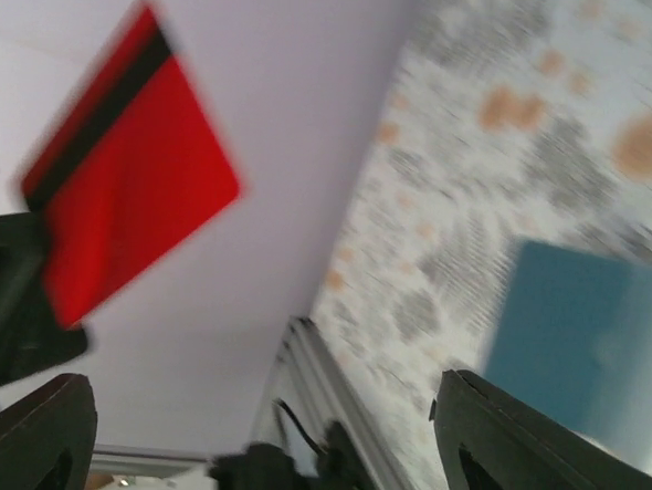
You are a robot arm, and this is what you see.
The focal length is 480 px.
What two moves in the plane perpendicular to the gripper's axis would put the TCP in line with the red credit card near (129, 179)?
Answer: Left by 4 centimetres, then up by 3 centimetres.
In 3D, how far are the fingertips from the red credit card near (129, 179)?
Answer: 6 centimetres.
